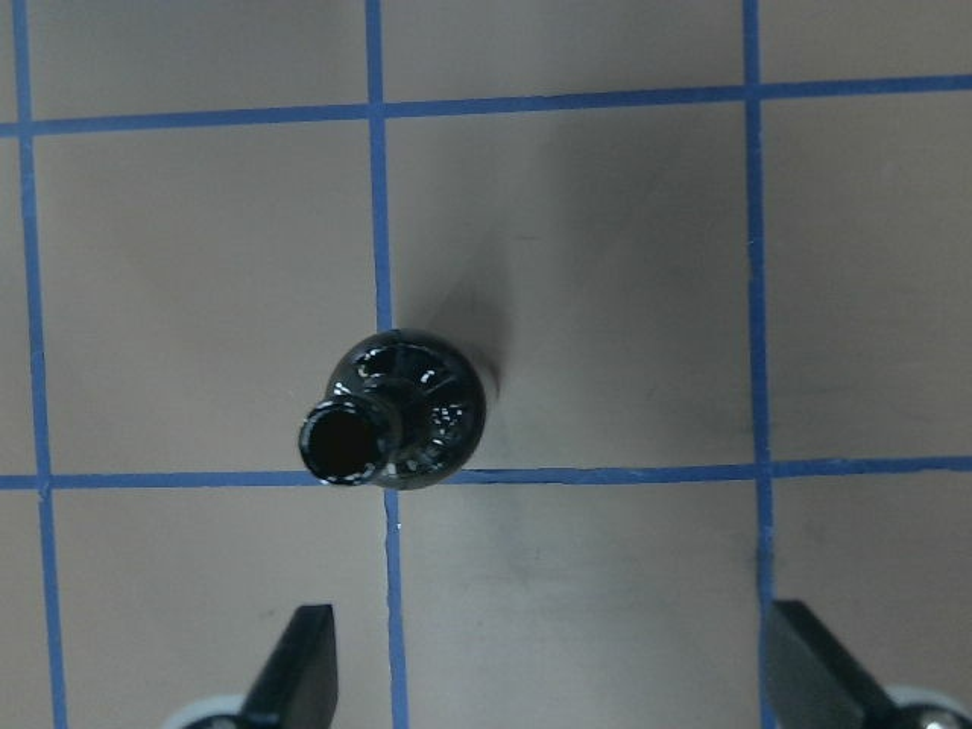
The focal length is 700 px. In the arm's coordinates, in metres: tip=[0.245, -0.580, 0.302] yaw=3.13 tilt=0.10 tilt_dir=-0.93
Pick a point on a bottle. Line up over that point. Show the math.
Bottle: at (400, 416)
Spot straight below the gripper: (538, 442)
Error right in the picture: about -0.048 m
Error up in the picture: about 0.038 m
Picture right, in the arm's axes = (cos(yaw), sin(yaw)) = (cos(3.13), sin(3.13)) = (-1.000, 0.012)
Picture up, in the arm's axes = (-sin(yaw), cos(yaw)) = (-0.012, -1.000)
Move = error right * picture right + error up * picture up = -0.048 * (-1.000, 0.012) + 0.038 * (-0.012, -1.000) = (0.048, -0.039) m
Target = tip + move = (0.245, -0.580) + (0.048, -0.039) = (0.293, -0.619) m
Distance to move = sqrt(0.048^2 + (-0.039)^2) = 0.062 m
Lined up before the move (within 0.02 m)? 0.062 >= 0.02, so no
